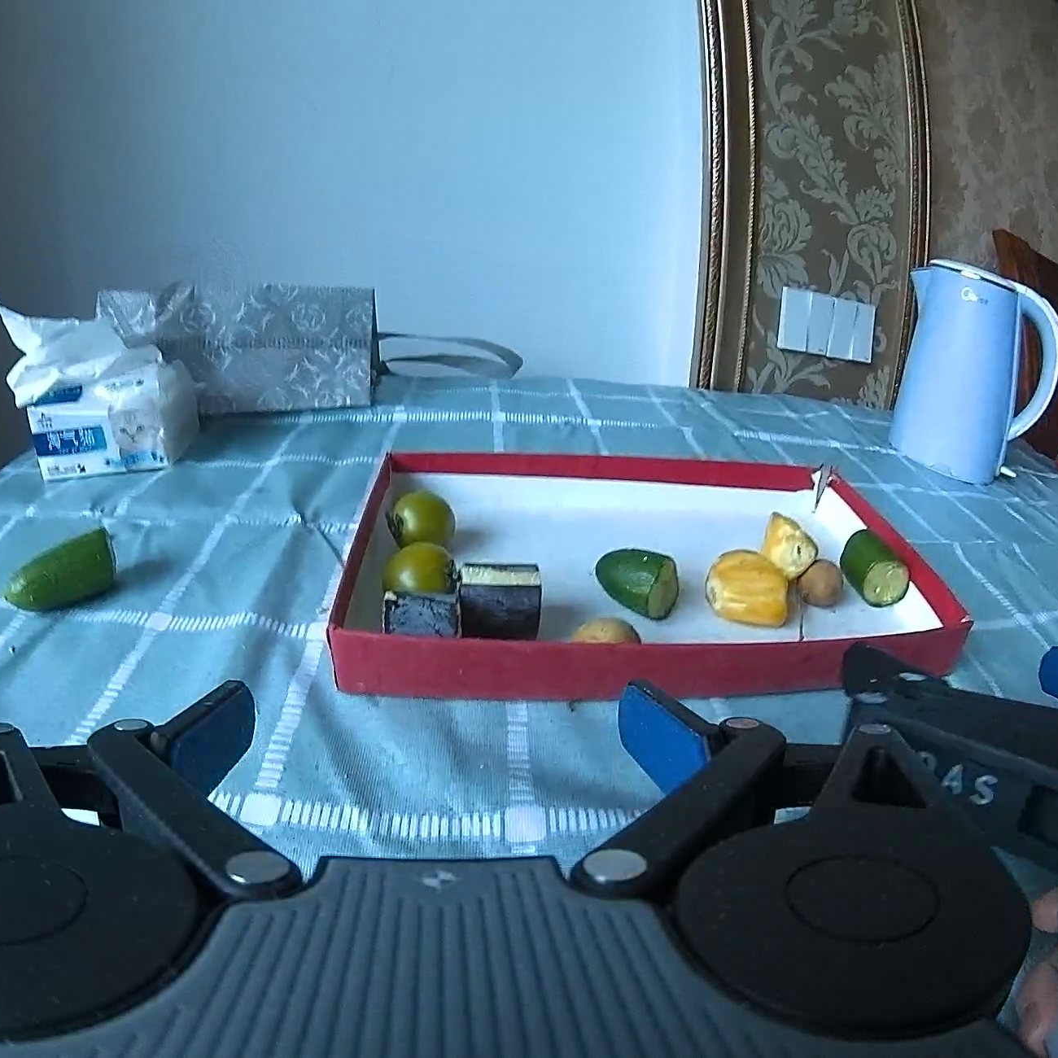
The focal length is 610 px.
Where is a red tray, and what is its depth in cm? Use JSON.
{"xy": [555, 512], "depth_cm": 38.2}
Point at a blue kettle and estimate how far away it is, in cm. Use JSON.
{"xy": [953, 417], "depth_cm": 46.9}
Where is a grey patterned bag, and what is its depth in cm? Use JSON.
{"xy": [270, 347], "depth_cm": 55.5}
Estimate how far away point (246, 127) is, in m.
0.68
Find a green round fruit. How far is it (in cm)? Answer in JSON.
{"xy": [419, 516], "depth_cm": 32.6}
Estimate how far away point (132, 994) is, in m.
0.04
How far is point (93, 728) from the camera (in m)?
0.22
